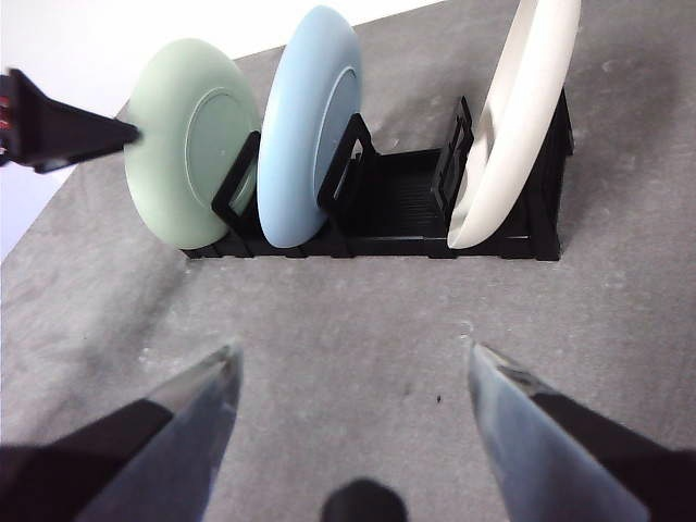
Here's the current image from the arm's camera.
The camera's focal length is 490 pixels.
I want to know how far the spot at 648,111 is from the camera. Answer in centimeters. 39.8 cm
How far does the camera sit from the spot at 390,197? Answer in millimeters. 469 mm
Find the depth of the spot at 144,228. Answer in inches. 25.7 in
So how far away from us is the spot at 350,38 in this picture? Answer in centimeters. 38.5 cm
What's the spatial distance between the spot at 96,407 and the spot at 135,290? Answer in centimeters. 14.1 cm
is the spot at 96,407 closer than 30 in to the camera yes
